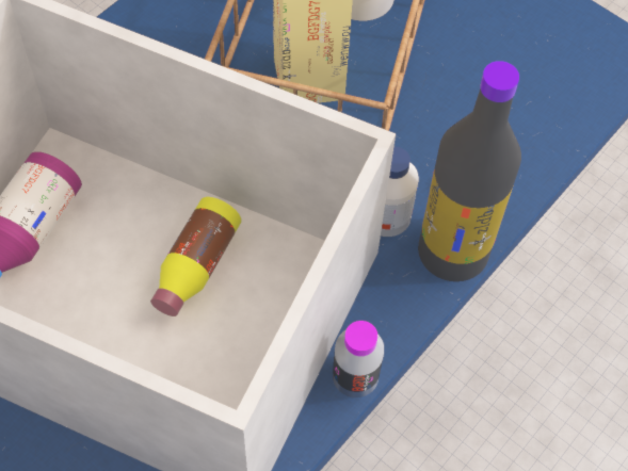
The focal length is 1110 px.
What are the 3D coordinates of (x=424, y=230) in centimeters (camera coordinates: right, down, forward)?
(11.2, -0.5, 112.4)

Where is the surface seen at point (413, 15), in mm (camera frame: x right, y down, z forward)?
(110, -243, 1224)

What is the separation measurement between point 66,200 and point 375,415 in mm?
908

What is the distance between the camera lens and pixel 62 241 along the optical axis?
3.829 feet

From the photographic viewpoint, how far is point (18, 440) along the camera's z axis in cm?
106.5

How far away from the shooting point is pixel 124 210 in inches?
46.73

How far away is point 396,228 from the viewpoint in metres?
1.169

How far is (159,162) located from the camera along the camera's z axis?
3.910 ft

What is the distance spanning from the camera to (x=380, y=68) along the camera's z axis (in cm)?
129.2

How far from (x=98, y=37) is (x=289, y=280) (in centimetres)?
30.9

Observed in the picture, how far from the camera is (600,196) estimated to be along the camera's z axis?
2.138 metres

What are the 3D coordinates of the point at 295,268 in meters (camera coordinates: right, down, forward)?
(-0.019, 0.034, 1.158)

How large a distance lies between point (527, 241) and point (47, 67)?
1182 mm

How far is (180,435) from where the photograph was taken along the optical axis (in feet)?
3.045

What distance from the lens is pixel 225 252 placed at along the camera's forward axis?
1165 mm

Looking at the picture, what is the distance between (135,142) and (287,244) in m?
0.192
